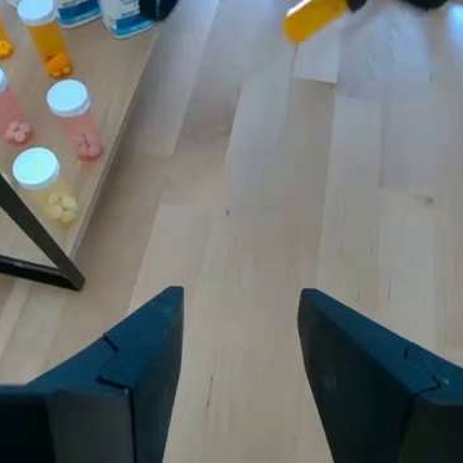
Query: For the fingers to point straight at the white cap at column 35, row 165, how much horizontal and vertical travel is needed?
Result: Left 0.115 m and up 0.009 m
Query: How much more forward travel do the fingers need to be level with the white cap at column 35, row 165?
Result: 0.158 m
